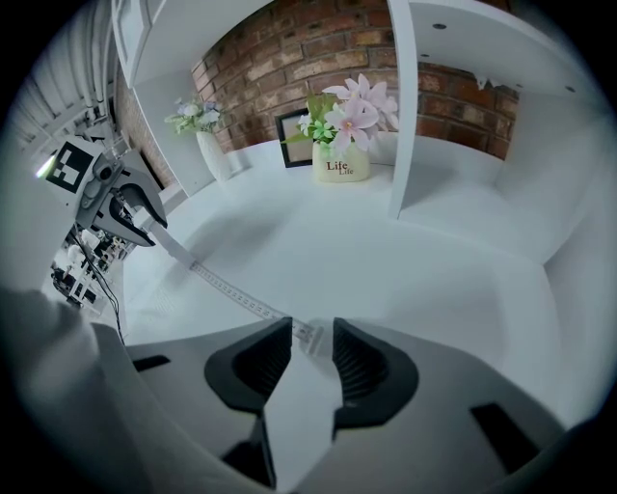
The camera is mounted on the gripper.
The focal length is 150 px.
### what depth is point (x=248, y=218) at
247 millimetres

### what depth is point (x=245, y=251) at
191 millimetres

### what depth is point (x=223, y=152) at
422 millimetres

### what depth is point (x=203, y=295) at
152 millimetres

### what depth is point (x=325, y=341) at
105 millimetres

### what depth is point (x=420, y=205) at
172 millimetres

### Find the depth of point (x=315, y=273).
149 millimetres

